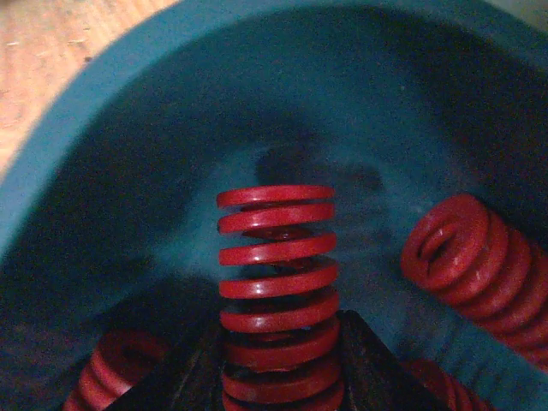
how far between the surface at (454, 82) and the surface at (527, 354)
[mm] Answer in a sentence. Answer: The surface at (454, 82) and the surface at (527, 354) are 83 mm apart.
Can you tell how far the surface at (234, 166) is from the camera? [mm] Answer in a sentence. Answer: Looking through the camera, the surface at (234, 166) is about 99 mm away.
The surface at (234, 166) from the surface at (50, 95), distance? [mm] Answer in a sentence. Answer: A string stretched from the surface at (234, 166) to the surface at (50, 95) would measure 65 mm.
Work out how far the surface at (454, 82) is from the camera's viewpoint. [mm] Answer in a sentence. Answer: From where the picture was taken, the surface at (454, 82) is about 60 mm away.
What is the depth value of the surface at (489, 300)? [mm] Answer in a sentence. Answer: Looking through the camera, the surface at (489, 300) is about 88 mm away.
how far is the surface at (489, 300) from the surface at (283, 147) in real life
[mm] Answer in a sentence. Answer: The segment joining the surface at (283, 147) and the surface at (489, 300) has a length of 70 mm.
